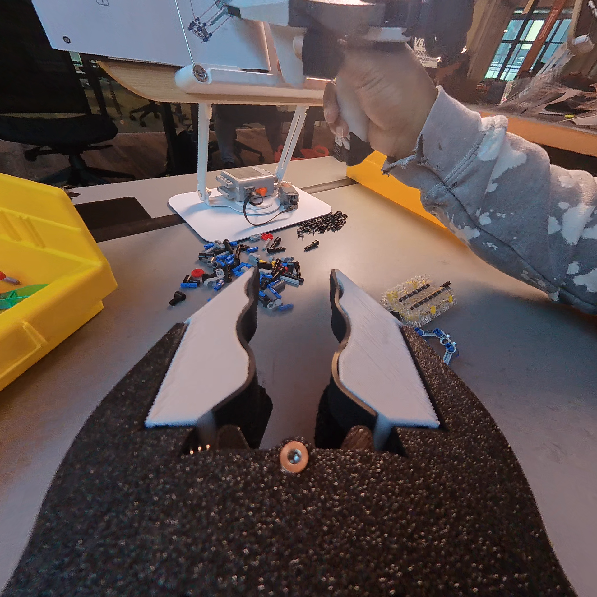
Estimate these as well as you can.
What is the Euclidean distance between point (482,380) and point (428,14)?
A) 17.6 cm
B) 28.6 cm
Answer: B
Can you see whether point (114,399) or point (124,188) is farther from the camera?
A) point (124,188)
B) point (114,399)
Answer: A
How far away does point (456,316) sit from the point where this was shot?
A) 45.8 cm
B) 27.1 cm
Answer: B
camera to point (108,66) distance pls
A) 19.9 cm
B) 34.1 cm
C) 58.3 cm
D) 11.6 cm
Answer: A
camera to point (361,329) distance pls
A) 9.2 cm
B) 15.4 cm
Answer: A
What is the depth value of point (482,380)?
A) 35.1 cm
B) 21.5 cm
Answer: B
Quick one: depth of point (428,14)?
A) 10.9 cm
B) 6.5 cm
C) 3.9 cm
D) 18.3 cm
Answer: D
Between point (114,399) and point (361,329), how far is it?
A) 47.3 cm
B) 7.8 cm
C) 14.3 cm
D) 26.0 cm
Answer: B
